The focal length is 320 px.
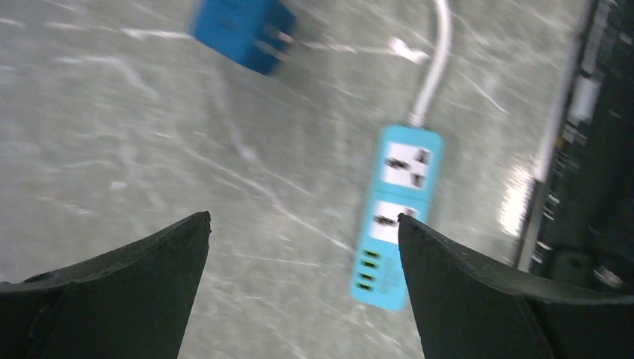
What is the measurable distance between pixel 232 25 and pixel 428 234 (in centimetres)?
23.3

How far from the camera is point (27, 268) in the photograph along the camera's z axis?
0.46m

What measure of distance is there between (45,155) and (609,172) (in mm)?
611

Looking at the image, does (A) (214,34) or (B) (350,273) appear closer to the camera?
(A) (214,34)

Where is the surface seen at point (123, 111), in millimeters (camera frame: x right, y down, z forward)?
(-226, -83, 376)

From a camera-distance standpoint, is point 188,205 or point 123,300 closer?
point 123,300

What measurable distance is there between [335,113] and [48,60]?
1.232 feet

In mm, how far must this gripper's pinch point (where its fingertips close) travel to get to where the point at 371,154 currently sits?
168

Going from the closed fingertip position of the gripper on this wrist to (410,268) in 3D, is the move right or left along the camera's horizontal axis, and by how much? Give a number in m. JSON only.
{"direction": "right", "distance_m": 0.043}

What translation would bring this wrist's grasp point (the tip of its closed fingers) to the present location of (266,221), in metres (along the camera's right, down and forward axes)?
(-0.046, 0.025, 0.192)

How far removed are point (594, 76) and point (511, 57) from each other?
2.38 inches

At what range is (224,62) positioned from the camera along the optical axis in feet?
1.09

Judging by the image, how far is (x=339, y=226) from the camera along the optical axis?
31.9cm

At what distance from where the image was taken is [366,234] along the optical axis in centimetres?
28.1

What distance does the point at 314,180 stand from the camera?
320 mm

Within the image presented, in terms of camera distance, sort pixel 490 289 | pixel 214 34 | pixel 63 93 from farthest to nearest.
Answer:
pixel 63 93, pixel 214 34, pixel 490 289

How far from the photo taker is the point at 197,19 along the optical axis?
268mm

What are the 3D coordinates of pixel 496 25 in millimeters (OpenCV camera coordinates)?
(146, -126, 259)

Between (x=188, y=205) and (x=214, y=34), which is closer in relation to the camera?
(x=214, y=34)

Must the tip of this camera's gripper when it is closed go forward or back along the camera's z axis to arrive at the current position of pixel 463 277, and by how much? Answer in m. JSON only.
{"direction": "back", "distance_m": 0.066}

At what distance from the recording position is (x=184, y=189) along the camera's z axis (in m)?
0.37

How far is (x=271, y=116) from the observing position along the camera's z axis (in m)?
0.32

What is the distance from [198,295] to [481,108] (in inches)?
14.06

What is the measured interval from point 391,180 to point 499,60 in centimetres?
13.2

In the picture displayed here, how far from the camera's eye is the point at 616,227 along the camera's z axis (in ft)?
0.82

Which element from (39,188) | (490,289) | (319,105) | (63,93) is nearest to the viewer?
(490,289)

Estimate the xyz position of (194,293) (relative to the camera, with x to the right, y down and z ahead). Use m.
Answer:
(-0.049, 0.046, 0.131)
